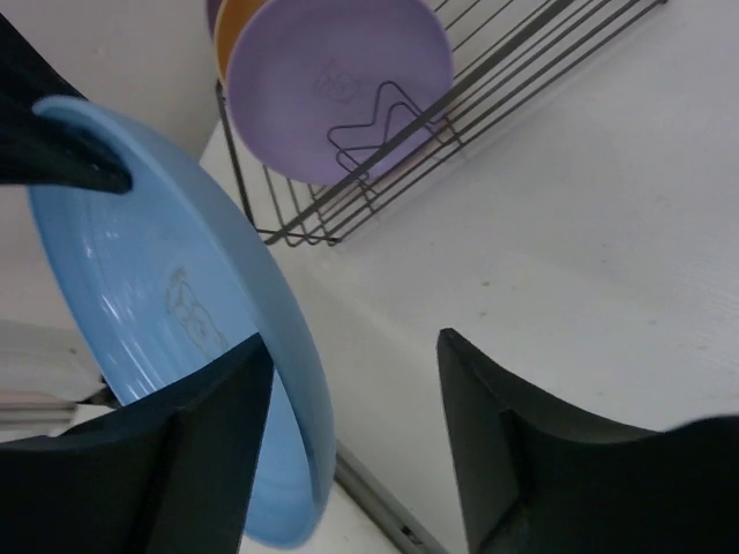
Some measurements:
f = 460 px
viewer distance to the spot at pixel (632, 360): 32.1 centimeters
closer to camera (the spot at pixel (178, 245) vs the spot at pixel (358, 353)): the spot at pixel (178, 245)
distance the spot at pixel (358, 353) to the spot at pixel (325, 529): 17.2 centimeters
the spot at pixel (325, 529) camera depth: 44.0 centimeters
